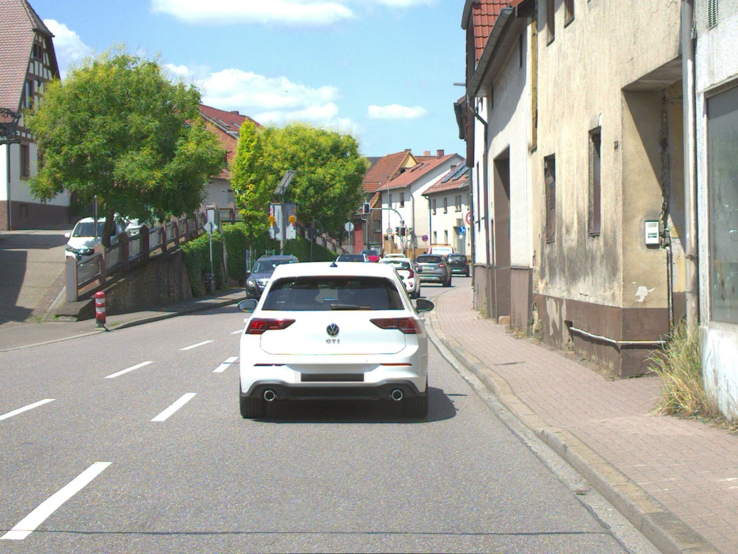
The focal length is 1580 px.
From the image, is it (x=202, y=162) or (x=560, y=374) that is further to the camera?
(x=202, y=162)

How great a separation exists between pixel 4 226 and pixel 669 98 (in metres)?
43.9

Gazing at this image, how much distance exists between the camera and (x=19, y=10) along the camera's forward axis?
72.1 meters

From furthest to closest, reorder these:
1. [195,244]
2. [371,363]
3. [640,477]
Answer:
[195,244], [371,363], [640,477]

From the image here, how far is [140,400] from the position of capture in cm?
1635

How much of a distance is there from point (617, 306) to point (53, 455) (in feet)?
25.9

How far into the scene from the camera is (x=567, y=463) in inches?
454

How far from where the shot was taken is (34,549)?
8108 mm

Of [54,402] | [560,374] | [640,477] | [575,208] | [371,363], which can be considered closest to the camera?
[640,477]

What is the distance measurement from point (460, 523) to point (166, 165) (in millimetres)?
36172

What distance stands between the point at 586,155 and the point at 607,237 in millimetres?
2018

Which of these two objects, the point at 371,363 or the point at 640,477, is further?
the point at 371,363

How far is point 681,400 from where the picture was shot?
42.5ft

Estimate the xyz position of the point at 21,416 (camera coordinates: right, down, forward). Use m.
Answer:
(-3.25, 1.30, 14.81)

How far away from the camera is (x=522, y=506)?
31.2 ft

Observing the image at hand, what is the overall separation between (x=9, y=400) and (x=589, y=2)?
8682 millimetres

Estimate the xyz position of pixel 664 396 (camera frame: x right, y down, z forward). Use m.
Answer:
(2.80, 1.12, 14.97)

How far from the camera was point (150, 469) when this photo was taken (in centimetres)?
1112

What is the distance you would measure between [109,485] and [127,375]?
9655 millimetres

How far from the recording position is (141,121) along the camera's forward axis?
43783mm

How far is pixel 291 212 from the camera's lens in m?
78.9

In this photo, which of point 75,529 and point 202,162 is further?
point 202,162

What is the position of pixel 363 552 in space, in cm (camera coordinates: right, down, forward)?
(-3, 139, 805)
